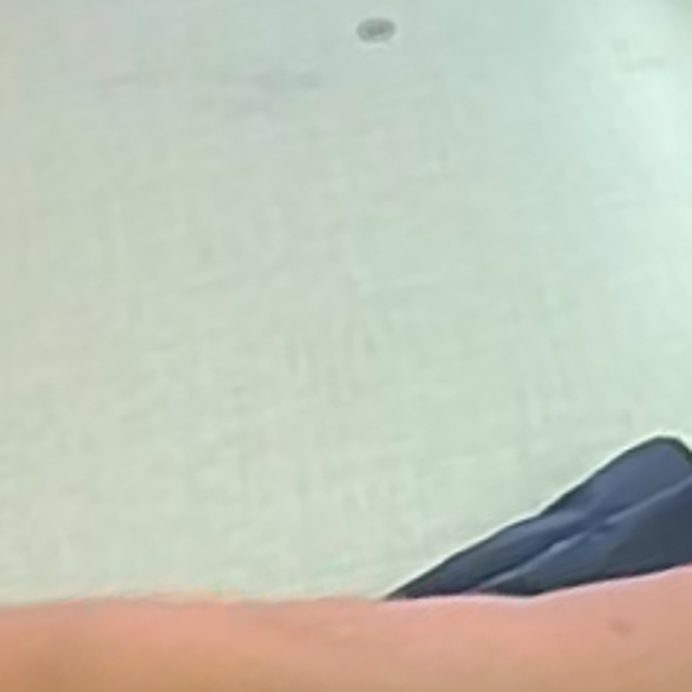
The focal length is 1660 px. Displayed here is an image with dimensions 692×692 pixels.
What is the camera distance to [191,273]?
529mm

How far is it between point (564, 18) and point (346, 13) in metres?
0.082

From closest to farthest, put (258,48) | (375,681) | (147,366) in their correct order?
(375,681) → (147,366) → (258,48)

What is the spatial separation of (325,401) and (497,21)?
0.580ft

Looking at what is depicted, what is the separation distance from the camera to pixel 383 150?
561 millimetres

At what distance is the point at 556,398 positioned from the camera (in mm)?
491

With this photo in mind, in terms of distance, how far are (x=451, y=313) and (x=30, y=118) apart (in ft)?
0.572

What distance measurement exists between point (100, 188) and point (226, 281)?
0.062 metres

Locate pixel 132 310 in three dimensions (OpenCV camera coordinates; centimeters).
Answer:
(-6.6, -1.1, 52.2)

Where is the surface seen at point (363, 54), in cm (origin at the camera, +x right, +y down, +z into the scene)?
(0.6, -10.5, 59.5)

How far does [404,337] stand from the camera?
0.506 meters

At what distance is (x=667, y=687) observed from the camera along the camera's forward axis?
0.237 metres

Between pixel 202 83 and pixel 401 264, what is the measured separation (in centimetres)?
11.6

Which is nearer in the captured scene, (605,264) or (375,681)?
(375,681)

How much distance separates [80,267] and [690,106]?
209mm

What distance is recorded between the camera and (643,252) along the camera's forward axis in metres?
0.519

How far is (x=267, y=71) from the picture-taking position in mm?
591

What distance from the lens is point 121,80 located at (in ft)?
1.945

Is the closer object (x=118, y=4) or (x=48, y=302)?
(x=48, y=302)

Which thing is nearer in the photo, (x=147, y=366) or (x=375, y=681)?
(x=375, y=681)

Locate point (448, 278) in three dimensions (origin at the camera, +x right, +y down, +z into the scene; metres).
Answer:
(0.032, -0.021, 0.518)

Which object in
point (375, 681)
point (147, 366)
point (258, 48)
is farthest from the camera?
point (258, 48)

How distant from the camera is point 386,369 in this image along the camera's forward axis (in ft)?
1.646
